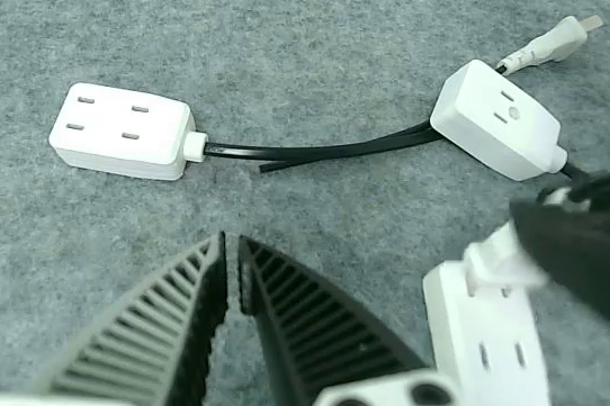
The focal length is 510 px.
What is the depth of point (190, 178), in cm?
20.6
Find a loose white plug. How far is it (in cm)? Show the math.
Pixel: (561, 38)
Edges: (511, 73), (597, 16)
Span in the image = sqrt((597 - 511)^2 + (73 - 16)^2) = 103 px
Physical span ≈ 4.8 cm
Depth = focal length * physical span / span in the image = 510 * 4.8 / 103 = 23.8 cm
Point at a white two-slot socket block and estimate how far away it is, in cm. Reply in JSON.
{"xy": [124, 128], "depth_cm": 19.2}
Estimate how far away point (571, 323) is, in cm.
18.8
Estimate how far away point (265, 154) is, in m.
0.203
